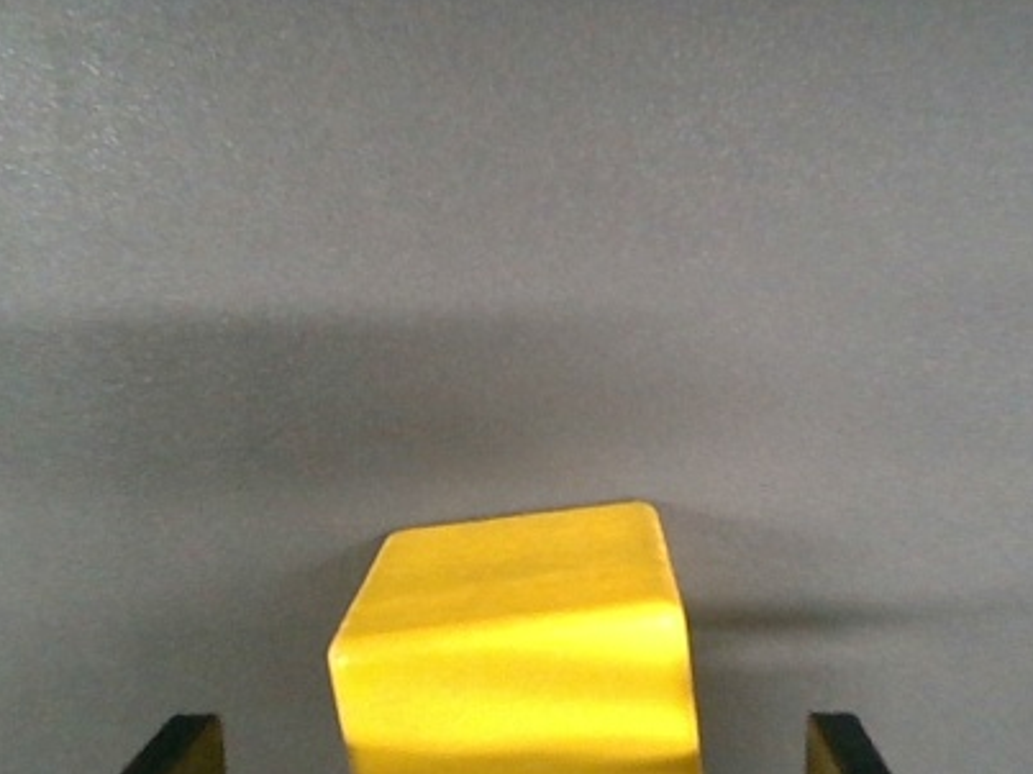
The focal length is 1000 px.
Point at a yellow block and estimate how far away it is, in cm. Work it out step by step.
Pixel: (511, 652)
Edges: (347, 744), (693, 703)
Apparent size = sqrt((693 - 347)^2 + (744 - 703)^2) = 348 px
True size ≈ 4.7 cm
Depth = focal length * true size / apparent size = 1000 * 4.7 / 348 = 13.5 cm
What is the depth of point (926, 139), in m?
0.169
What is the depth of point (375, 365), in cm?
17.6
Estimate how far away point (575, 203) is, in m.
0.171
